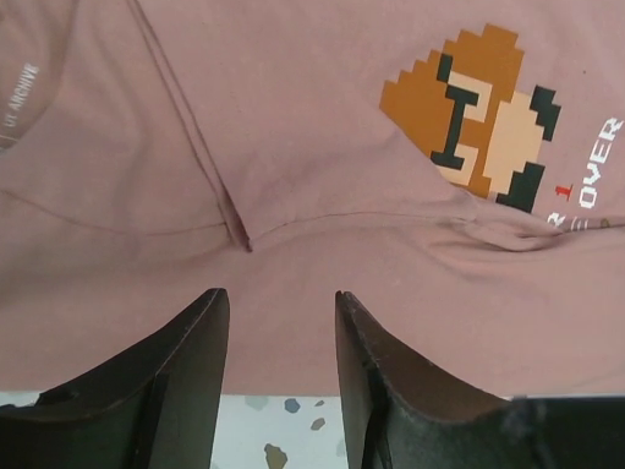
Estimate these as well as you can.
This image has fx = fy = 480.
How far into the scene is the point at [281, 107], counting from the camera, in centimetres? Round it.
21

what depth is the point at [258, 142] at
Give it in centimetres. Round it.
21

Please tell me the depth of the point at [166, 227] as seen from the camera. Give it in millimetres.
207

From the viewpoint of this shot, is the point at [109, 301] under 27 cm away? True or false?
True

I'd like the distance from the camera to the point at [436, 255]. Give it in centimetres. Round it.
26

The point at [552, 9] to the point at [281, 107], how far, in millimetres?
161

